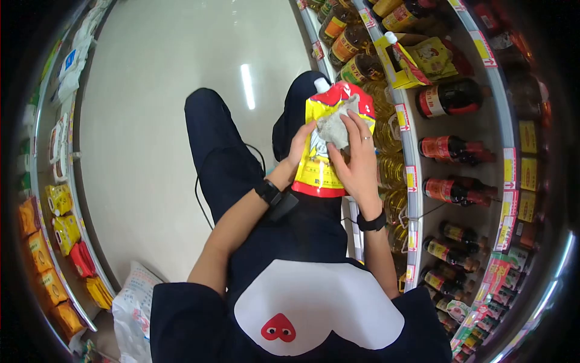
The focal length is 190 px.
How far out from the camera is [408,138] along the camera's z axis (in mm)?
512

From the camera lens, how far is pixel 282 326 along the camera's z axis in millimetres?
171

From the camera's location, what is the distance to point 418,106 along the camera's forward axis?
489 mm

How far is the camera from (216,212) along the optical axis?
438 millimetres

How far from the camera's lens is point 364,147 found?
0.306 meters

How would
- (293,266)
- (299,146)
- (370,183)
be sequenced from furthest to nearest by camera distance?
1. (299,146)
2. (370,183)
3. (293,266)

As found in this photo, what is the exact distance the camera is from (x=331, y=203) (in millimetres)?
472

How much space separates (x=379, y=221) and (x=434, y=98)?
1.498 ft

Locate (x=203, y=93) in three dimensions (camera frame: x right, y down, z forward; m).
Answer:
(-0.259, -0.261, 0.412)

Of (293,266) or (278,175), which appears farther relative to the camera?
(278,175)

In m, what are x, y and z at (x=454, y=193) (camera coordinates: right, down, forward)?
(0.477, 0.011, 0.413)

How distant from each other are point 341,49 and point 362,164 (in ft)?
2.389

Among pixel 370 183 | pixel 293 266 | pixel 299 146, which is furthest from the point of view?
pixel 299 146

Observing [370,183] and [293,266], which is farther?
[370,183]

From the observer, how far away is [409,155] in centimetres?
52.3

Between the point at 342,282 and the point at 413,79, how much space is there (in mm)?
492

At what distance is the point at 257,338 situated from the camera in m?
0.153

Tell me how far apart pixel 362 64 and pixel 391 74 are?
0.266m

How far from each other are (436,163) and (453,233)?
277 millimetres

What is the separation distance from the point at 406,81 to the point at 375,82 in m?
0.296

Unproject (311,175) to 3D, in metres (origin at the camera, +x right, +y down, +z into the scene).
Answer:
(0.027, -0.026, 0.353)

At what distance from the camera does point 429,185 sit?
508 millimetres
